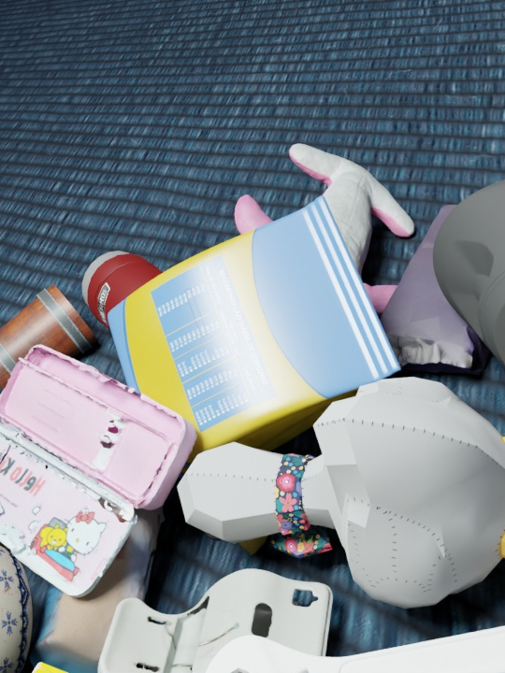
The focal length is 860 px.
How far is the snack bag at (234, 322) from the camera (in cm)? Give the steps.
Endpoints: (125, 381), (359, 273)
Physical size ≈ 20.6 cm
Size in the image = √((359 − 125)² + (381 − 273)²) = 258 px
Depth = focal length × physical size ÷ size in the image = 860 × 20.6 ÷ 258 = 68.7 cm
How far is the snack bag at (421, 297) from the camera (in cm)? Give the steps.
Endpoints: (440, 208), (481, 376)
Physical size ≈ 15.3 cm
Size in the image = √((481 − 440)² + (376 − 208)²) = 173 px
Depth = focal length × physical size ÷ size in the image = 860 × 15.3 ÷ 173 = 76.1 cm
